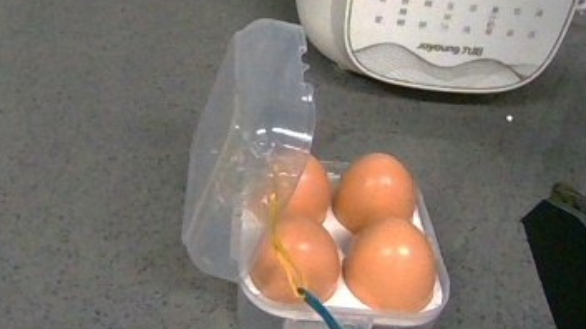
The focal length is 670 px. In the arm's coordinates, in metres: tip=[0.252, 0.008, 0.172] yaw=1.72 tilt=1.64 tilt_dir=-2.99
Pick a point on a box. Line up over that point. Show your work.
Box: pixel (258, 120)
Where the gripper would land: below the image
Offset right in the image: about 0.013 m
Offset up in the image: about 0.128 m
Image right, in the arm's axes = (cos(yaw), sin(yaw)) = (cos(1.72), sin(1.72)) = (-0.149, 0.989)
Image up, in the arm's axes = (-sin(yaw), cos(yaw)) = (-0.989, -0.149)
Move = offset right * image right + offset up * image up = 0.013 * (-0.149, 0.989) + 0.128 * (-0.989, -0.149) = (-0.129, -0.006) m
New position = tip + move = (0.252, 0.008) + (-0.129, -0.006) = (0.123, 0.002) m
Length of the move = sqrt((-0.129)^2 + (-0.006)^2) = 0.129 m
Lined up before moving (within 0.02 m)? 0.129 >= 0.02, so no
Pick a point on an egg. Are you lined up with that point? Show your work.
Egg: pixel (390, 265)
Where the gripper would land: below the image
Offset right in the image: about 0.082 m
Offset up in the image: about 0.149 m
Image right, in the arm's axes = (cos(yaw), sin(yaw)) = (cos(1.72), sin(1.72)) = (-0.149, 0.989)
Image up, in the arm's axes = (-sin(yaw), cos(yaw)) = (-0.989, -0.149)
Move = offset right * image right + offset up * image up = 0.082 * (-0.149, 0.989) + 0.149 * (-0.989, -0.149) = (-0.160, 0.059) m
New position = tip + move = (0.252, 0.008) + (-0.160, 0.059) = (0.092, 0.067) m
Length of the move = sqrt((-0.160)^2 + 0.059^2) = 0.171 m
Lined up (within 0.02 m)? 0.171 >= 0.02, so no
